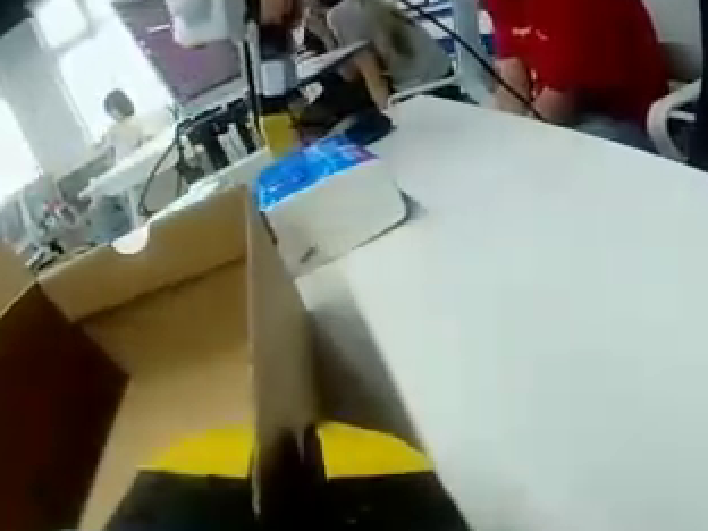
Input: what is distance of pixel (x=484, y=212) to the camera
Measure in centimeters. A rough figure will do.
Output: 31 centimeters
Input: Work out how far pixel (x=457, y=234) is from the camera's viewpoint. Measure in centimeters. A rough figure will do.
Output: 30 centimeters
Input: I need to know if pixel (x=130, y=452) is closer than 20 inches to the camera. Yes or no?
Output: yes
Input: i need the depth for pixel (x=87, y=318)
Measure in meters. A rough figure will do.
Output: 0.26 meters
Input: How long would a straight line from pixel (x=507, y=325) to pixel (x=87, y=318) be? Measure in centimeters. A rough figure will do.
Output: 24 centimeters
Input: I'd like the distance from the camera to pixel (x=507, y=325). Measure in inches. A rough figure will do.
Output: 8 inches
